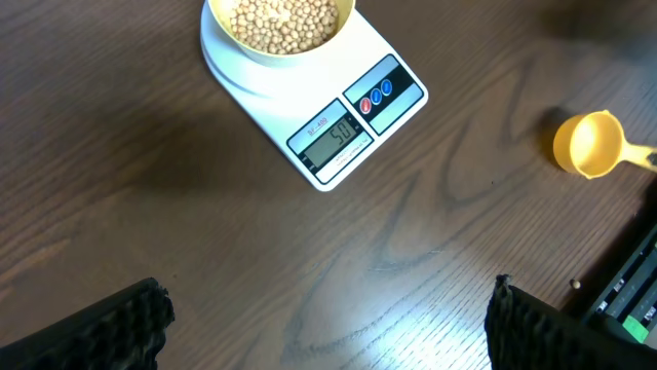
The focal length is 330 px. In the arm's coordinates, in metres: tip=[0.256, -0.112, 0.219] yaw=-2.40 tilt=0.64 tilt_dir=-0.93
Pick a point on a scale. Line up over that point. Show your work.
Scale: at (332, 104)
Where the gripper would land: (310, 263)
Offset right in the image ≈ 0.016 m
Offset up in the image ≈ 0.151 m
Image right, in the arm's axes = (cos(yaw), sin(yaw)) = (cos(-2.40), sin(-2.40)) = (-0.737, -0.675)
Image up, in the arm's axes = (-sin(yaw), cos(yaw)) = (0.675, -0.737)
Move = offset right * image right + offset up * image up = 0.016 * (-0.737, -0.675) + 0.151 * (0.675, -0.737) = (0.090, -0.122) m
New position = tip + move = (0.256, -0.112) + (0.090, -0.122) = (0.346, -0.234) m
Distance to move = sqrt(0.090^2 + (-0.122)^2) = 0.152 m
Already lined up (within 0.02 m)? 0.152 >= 0.02, so no
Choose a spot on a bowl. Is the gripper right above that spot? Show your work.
Bowl: at (309, 57)
Where the gripper would land: (310, 263)
Offset right in the image ≈ -0.007 m
Offset up in the image ≈ 0.170 m
Image right, in the arm's axes = (cos(yaw), sin(yaw)) = (cos(-2.40), sin(-2.40)) = (-0.737, -0.675)
Image up, in the arm's axes = (-sin(yaw), cos(yaw)) = (0.675, -0.737)
Move = offset right * image right + offset up * image up = -0.007 * (-0.737, -0.675) + 0.170 * (0.675, -0.737) = (0.120, -0.121) m
New position = tip + move = (0.256, -0.112) + (0.120, -0.121) = (0.376, -0.233) m
Distance to move = sqrt(0.120^2 + (-0.121)^2) = 0.170 m
Lined up (within 0.02 m)? 0.170 >= 0.02, so no
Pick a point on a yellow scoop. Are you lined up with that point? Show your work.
Yellow scoop: at (591, 145)
Where the gripper would land: (310, 263)
Offset right in the image ≈ 0.295 m
Offset up in the image ≈ 0.124 m
Image right, in the arm's axes = (cos(yaw), sin(yaw)) = (cos(-2.40), sin(-2.40)) = (-0.737, -0.675)
Image up, in the arm's axes = (-sin(yaw), cos(yaw)) = (0.675, -0.737)
Move = offset right * image right + offset up * image up = 0.295 * (-0.737, -0.675) + 0.124 * (0.675, -0.737) = (-0.134, -0.291) m
New position = tip + move = (0.256, -0.112) + (-0.134, -0.291) = (0.122, -0.403) m
Distance to move = sqrt((-0.134)^2 + (-0.291)^2) = 0.320 m
Lined up (within 0.02 m)? 0.320 >= 0.02, so no
